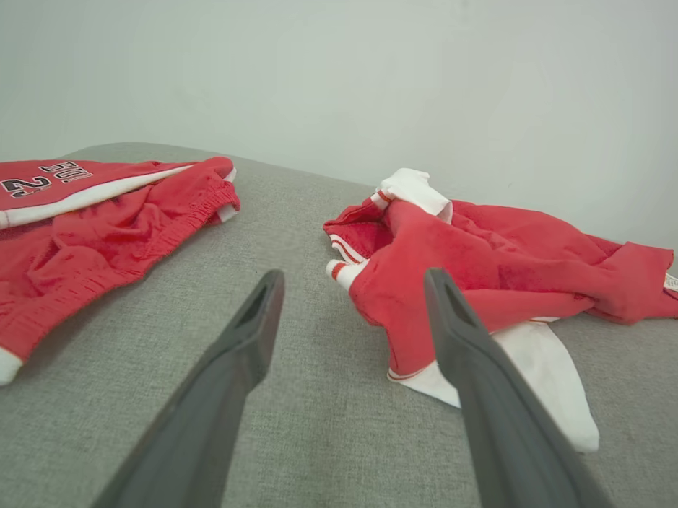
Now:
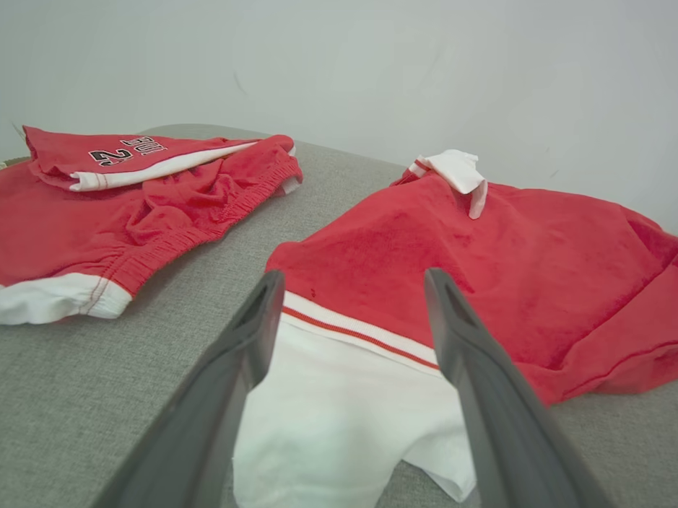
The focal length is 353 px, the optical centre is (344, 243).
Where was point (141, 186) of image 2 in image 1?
[52, 222]
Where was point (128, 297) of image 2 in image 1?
[18, 362]
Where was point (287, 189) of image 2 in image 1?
[224, 217]
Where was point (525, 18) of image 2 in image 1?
[471, 35]
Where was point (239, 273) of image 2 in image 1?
[160, 318]
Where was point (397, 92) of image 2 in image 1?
[348, 107]
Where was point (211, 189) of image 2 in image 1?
[134, 221]
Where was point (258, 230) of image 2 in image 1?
[187, 266]
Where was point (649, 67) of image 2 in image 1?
[590, 82]
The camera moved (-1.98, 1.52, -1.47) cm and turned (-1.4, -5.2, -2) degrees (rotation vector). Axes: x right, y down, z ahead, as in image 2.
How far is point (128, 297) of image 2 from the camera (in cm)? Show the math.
Match in image 1: (18, 362)
Lens distortion: too large to triangulate
Depth ~ 16.7 cm
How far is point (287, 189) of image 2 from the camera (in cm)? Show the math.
Match in image 1: (224, 217)
Lens distortion: small
Without the rotation = (224, 217) rotated by (1.4, 5.2, 2) degrees = (260, 206)
Disparity in x = 260 - 287 = -27 px
Pixels from centre = 260 - 344 = -84 px
Depth = (focal length * move right - pixels from centre * move ahead) / disparity = (353 * (-1.98) - (-84) * (-1.47)) / (-27) = (-698.94 - 123.48) / (-27) = -822.42 / (-27) = 30.5 cm
